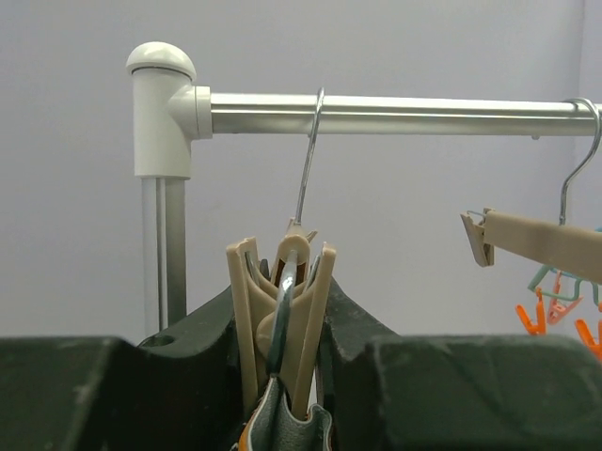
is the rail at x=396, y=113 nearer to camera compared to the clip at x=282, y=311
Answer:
no
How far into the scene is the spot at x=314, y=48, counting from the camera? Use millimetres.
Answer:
547 mm
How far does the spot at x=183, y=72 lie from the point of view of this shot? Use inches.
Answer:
6.8 in
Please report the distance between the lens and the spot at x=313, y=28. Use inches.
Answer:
21.4 in
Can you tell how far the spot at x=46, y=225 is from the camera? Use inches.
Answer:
17.1 in
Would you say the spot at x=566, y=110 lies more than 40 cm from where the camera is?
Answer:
no
